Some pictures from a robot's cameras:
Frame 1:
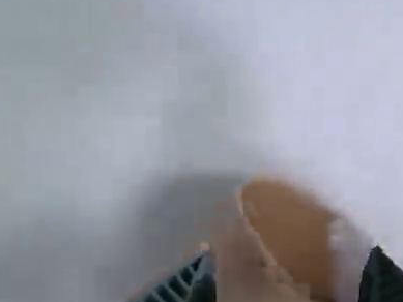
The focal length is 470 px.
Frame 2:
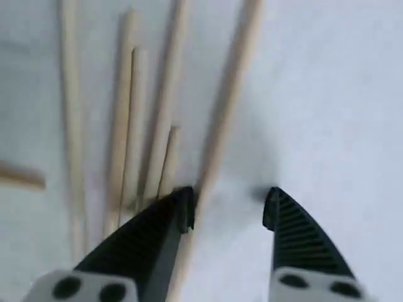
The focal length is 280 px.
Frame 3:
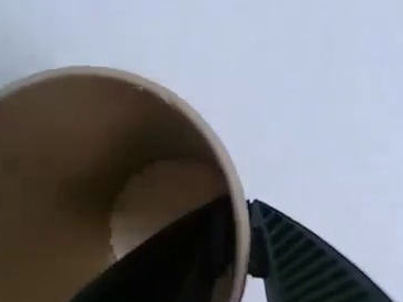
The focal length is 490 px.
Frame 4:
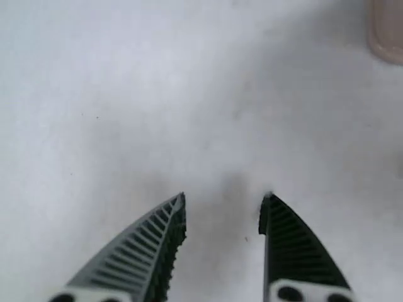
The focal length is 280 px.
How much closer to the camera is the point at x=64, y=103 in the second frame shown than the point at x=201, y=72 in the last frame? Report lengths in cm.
5.0

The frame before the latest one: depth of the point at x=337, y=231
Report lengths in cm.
23.4

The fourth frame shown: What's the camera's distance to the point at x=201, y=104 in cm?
15.9

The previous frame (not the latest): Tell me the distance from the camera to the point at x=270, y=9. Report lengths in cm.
23.0

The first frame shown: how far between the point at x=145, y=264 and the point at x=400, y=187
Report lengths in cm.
10.8

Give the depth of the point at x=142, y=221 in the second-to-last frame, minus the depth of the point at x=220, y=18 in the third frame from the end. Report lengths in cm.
9.2

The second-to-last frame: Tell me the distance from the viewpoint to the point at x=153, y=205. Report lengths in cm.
20.0

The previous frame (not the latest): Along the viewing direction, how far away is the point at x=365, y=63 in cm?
22.9

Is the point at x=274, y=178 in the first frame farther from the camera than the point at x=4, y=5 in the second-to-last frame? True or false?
False.

